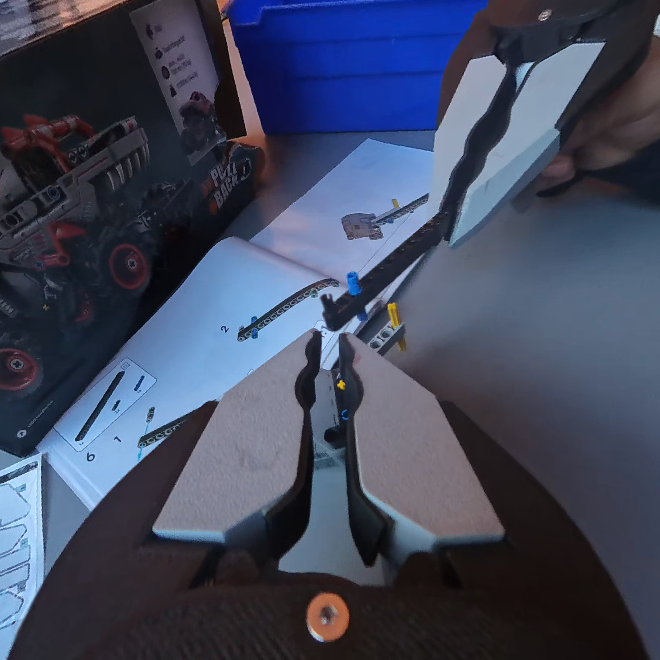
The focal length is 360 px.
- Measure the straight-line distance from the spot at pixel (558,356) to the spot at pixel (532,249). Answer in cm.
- 9.6 cm
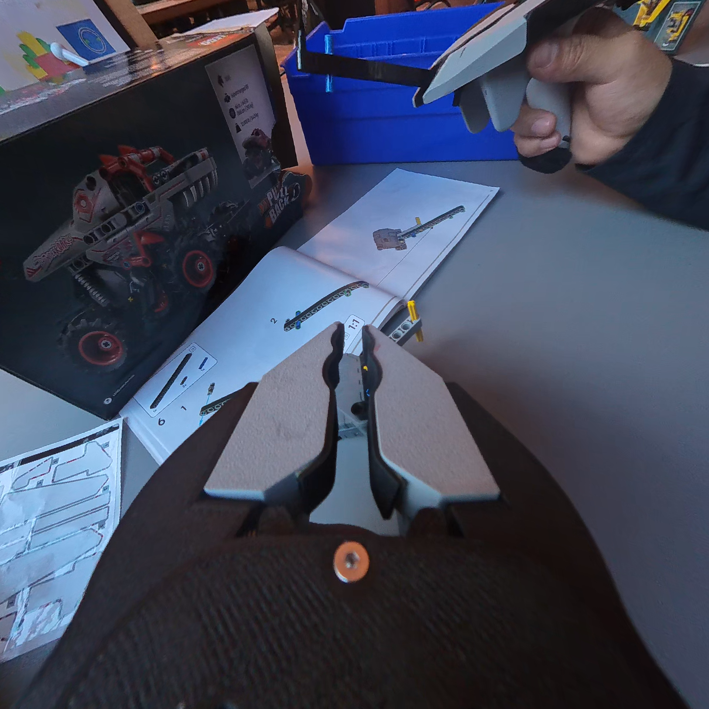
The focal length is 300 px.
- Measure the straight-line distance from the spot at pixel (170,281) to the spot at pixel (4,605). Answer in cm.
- 19.6 cm
